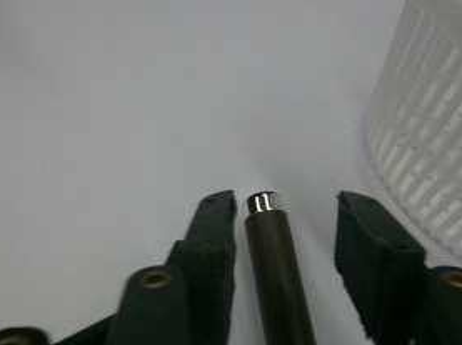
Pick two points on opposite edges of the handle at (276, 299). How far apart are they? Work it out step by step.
Actual span ≈ 1.7 cm
Edges: (259, 303), (303, 293)
Span in pixels = √((303 − 259)² + (303 − 293)²) = 45 px
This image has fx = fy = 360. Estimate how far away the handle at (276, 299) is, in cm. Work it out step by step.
Distance = focal length × actual span ÷ span in pixels = 360 × 1.7 ÷ 45 = 13.6 cm
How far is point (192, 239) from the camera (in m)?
0.078
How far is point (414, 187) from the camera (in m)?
0.159
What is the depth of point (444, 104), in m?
0.127
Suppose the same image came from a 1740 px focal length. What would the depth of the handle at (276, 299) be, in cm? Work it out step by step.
Distance = focal length × actual span ÷ span in pixels = 1740 × 1.7 ÷ 45 = 65.7 cm
